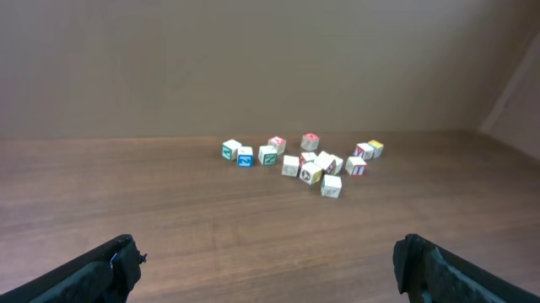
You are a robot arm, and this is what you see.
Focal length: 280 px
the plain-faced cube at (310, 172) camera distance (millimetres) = 528
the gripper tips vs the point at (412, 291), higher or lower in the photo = higher
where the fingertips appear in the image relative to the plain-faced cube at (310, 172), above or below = below
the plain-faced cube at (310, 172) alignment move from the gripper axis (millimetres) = right: 75, down: 194
